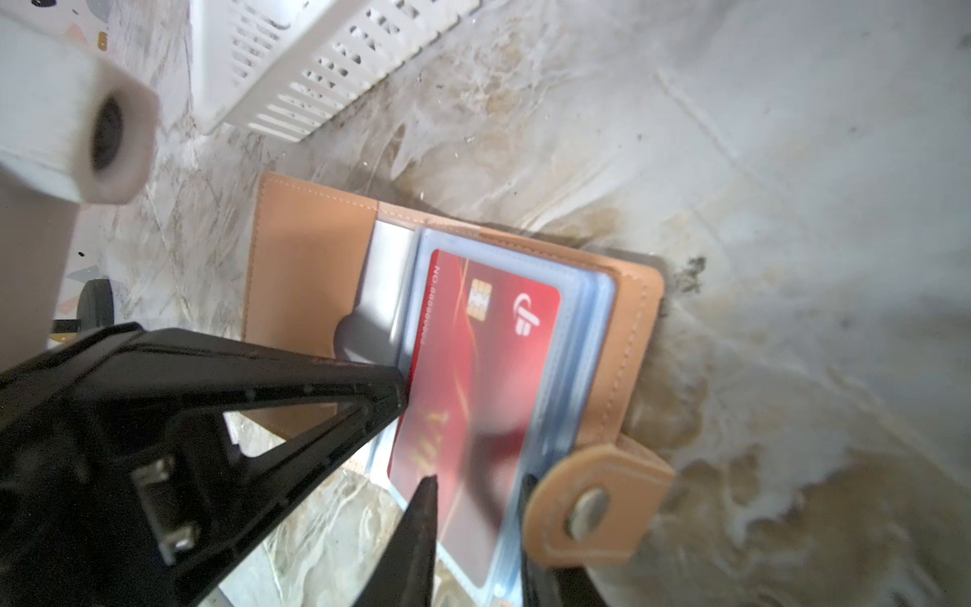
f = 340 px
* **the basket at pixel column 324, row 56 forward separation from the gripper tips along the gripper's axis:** 0.086 meters
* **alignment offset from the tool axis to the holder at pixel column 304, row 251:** Left by 0.075 meters, then up by 0.042 meters
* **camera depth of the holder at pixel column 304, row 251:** 0.143 meters
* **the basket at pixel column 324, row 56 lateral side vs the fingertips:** Left
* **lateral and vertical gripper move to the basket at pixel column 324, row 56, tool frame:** Left by 0.058 meters, then up by 0.107 meters
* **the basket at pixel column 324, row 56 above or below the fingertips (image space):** Above
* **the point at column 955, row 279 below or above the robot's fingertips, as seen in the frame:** Above
